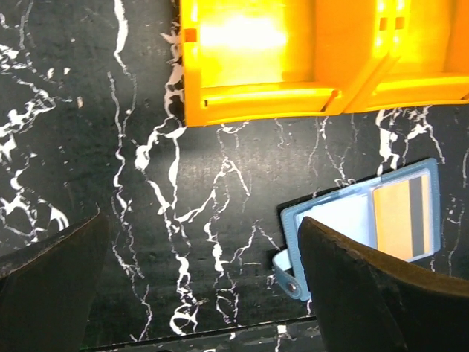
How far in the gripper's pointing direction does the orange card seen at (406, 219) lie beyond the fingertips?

Approximately 8.6 cm.

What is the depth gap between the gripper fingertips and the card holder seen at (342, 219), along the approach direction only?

8.0 cm ahead.

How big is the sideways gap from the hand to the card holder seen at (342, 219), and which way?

From here, 12.8 cm right.

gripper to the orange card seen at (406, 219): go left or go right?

Right, as far as I can tell.

